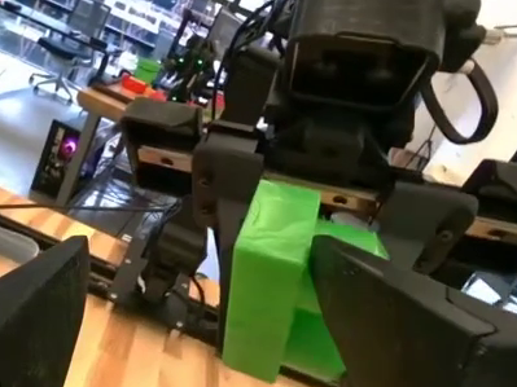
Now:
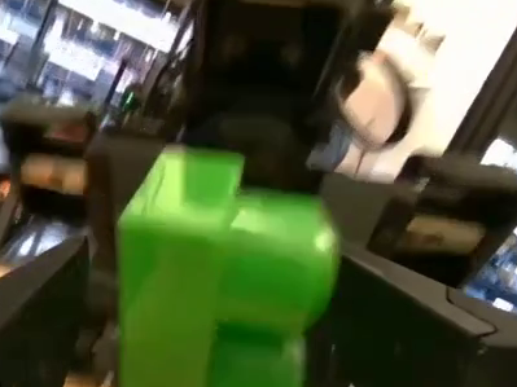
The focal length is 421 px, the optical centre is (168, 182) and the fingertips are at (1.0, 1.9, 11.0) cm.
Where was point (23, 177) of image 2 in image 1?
[139, 159]
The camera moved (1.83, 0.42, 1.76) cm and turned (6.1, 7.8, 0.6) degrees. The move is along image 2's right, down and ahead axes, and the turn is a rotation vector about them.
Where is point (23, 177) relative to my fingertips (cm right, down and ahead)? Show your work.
Same point in image 1: (139, 159)
Lens distortion: small
Without the rotation = (139, 159) rotated by (-6.1, -7.8, -0.6) degrees = (80, 205)
Disparity in x = 80 − 23 = 57 px
Pixels from centre = 80 − 168 = -88 px
Depth = (focal length × move right − pixels from centre × move ahead) ÷ disparity = (421 × 1.83 − (-88) × 1.76) ÷ 57 = (770.43 − (-154.88)) ÷ 57 = 925.31 ÷ 57 = 16.2 cm
Right of the camera = (x − centre x) × depth ÷ focal length = (23 − 168) × 16.2 ÷ 421 = -5.6 cm
Down from the camera = (y − centre y) × depth ÷ focal length = (177 − 182) × 16.2 ÷ 421 = -0.2 cm
Offset = (right, down, depth) − fingertips = (-5.6, -0.2, 16.2) − (1.0, 1.9, 11.0) = (-6.6, -2.1, 5.2) cm
Would the fingertips close on that exact spot? no
